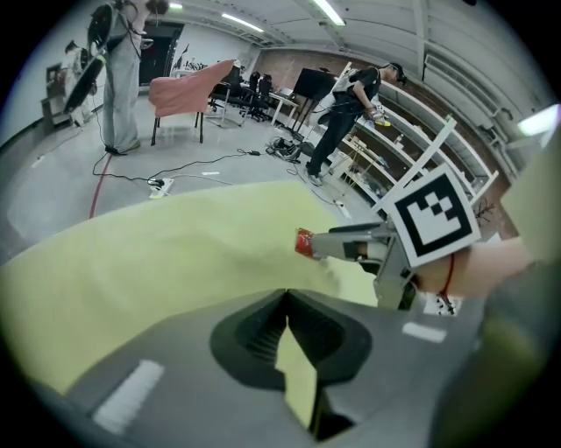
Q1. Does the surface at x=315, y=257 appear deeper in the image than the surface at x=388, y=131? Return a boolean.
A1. false

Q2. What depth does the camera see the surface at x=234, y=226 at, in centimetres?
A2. 20.7

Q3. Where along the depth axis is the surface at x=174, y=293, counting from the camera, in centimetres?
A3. 11.5

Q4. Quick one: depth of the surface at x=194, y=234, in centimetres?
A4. 16.7

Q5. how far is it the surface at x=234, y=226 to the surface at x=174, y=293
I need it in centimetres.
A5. 12.7

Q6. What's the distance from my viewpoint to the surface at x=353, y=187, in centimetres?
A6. 223.9

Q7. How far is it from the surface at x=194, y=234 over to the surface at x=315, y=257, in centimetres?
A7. 20.2

